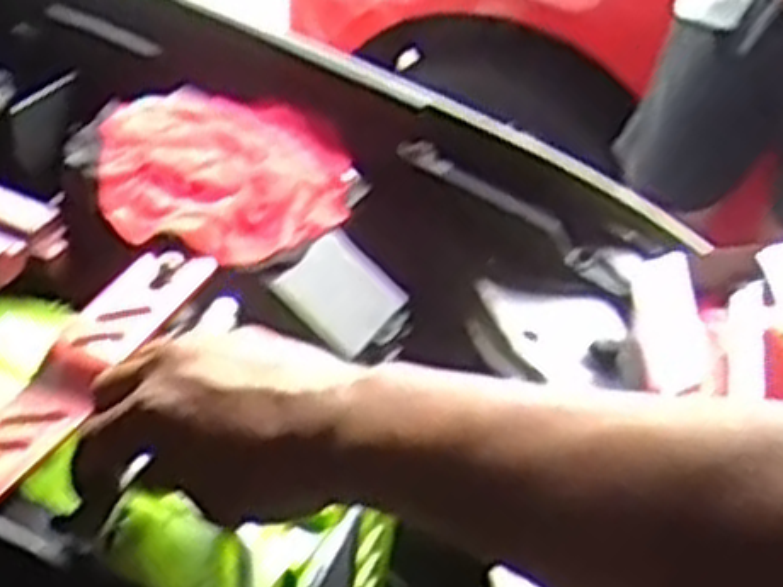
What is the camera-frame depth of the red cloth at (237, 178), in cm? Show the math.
Edges: (96, 158), (350, 207)
Actual span across the view ≈ 16.0 cm
Span in pixels = √((350 - 96)² + (207 - 158)²) = 259 px
Focal length ≈ 1250 px
Distance from the camera = focal length × actual span / span in pixels = 1250 × 16.0 / 259 = 77.2 cm
